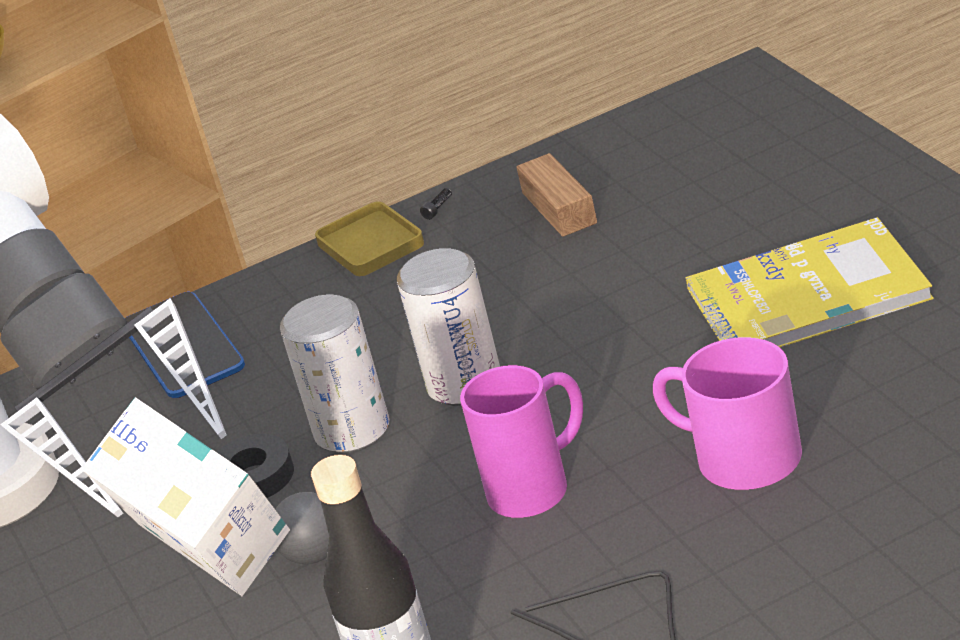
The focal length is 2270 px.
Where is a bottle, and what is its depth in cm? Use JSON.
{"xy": [363, 563], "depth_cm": 151.9}
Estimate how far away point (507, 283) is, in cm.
207.0
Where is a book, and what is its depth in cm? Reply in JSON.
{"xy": [810, 286], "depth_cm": 194.2}
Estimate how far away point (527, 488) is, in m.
1.772
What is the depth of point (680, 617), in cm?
165.5
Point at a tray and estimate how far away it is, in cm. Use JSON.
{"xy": [369, 238], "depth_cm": 218.0}
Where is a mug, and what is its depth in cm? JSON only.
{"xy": [742, 426], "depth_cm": 172.4}
